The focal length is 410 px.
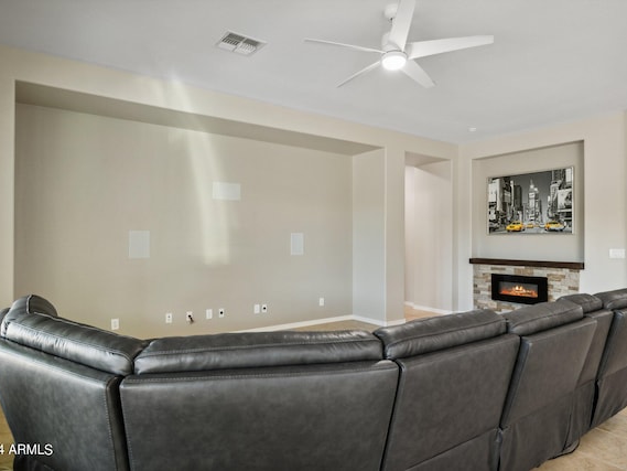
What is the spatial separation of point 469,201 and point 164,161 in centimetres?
492

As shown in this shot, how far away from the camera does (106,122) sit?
4.67 meters

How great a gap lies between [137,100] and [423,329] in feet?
12.3

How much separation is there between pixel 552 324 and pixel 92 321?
446cm

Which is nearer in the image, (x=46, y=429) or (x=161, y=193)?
(x=46, y=429)

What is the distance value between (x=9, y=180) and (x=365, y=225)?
178 inches

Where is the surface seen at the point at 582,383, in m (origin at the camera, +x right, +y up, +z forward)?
(1.66, -0.91, 2.48)

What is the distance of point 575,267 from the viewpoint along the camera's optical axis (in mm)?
5483

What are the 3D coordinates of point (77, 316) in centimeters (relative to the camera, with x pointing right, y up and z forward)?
(-255, -87, 452)

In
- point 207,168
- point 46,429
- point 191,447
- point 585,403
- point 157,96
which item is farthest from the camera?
point 207,168

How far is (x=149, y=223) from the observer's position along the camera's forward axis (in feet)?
16.2

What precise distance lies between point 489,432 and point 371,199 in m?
4.69

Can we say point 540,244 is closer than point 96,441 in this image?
No

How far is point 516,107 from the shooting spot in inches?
202

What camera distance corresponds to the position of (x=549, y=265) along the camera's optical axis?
5805 mm

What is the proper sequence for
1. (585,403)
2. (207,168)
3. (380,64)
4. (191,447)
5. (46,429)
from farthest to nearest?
(207,168)
(380,64)
(585,403)
(46,429)
(191,447)

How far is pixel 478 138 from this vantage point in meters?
6.67

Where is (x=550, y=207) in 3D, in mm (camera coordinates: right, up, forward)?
(3533, 411, 5997)

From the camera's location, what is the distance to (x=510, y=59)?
12.3 ft

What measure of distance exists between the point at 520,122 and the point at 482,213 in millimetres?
1691

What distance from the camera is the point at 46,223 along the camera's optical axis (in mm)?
4336

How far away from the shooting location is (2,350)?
67.1 inches
